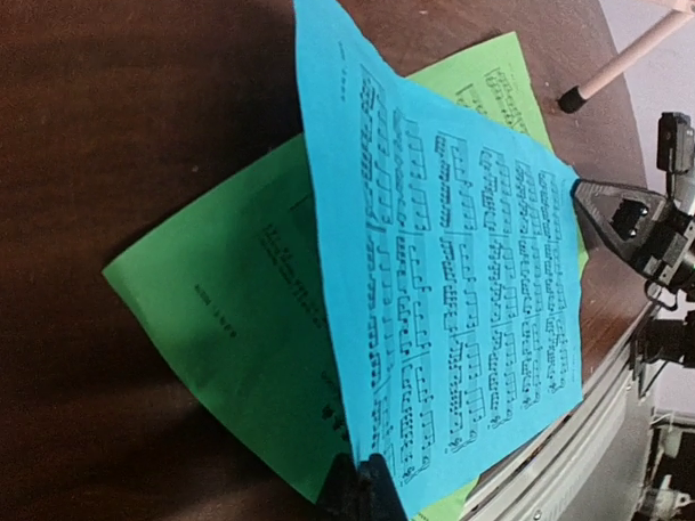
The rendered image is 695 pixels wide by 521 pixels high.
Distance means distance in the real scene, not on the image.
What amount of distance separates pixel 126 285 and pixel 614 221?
353 millimetres

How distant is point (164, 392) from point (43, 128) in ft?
0.295

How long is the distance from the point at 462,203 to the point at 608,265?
0.279 m

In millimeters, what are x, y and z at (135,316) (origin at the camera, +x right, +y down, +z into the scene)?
(-63, 16, 102)

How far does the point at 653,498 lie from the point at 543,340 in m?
0.880

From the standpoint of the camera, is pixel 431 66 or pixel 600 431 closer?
pixel 431 66

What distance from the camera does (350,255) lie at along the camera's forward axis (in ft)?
0.366

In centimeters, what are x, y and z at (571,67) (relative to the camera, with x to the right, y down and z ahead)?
(24.0, -21.1, 33.2)

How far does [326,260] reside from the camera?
0.327 feet

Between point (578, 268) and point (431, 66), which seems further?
point (578, 268)

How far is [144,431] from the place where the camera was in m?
0.100

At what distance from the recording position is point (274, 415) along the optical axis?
0.413ft

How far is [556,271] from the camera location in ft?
0.835

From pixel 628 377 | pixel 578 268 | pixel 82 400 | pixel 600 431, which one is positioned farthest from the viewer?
pixel 628 377

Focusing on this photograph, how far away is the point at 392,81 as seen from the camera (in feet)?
0.522

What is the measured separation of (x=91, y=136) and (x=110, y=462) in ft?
0.328

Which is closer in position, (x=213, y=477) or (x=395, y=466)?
(x=213, y=477)

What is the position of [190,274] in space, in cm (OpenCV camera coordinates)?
(-4.9, 0.4, 11.2)

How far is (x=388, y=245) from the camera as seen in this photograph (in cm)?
14.9

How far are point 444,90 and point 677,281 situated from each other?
0.276 metres

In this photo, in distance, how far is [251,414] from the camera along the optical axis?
121 mm

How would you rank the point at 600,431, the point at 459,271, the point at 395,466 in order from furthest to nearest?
the point at 600,431 → the point at 459,271 → the point at 395,466

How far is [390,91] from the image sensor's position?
157 mm
